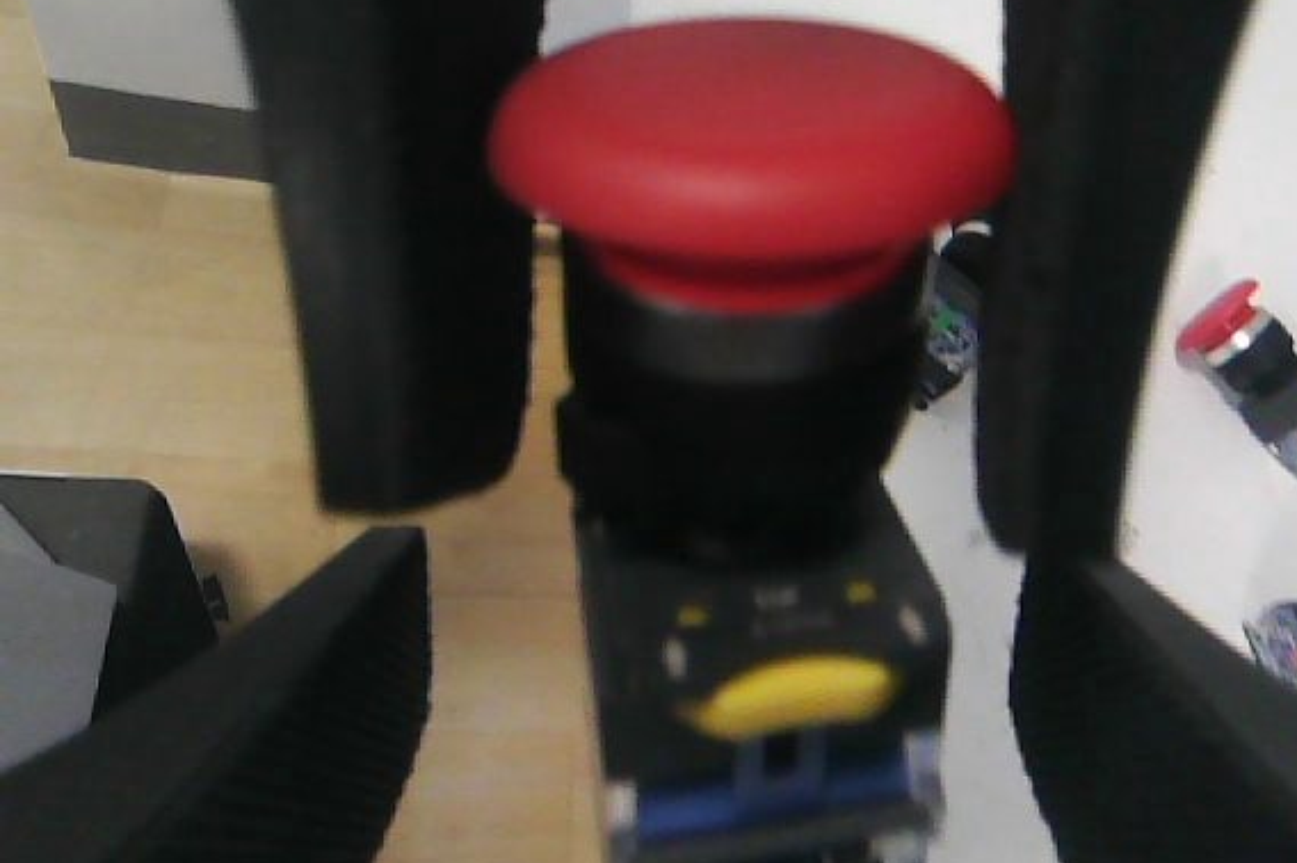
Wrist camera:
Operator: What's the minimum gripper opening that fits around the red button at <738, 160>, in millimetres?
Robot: 35
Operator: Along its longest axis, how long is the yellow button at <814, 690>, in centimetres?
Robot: 1.7
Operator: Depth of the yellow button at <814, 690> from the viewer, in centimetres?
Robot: 8.7
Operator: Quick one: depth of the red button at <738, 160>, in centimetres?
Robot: 6.9
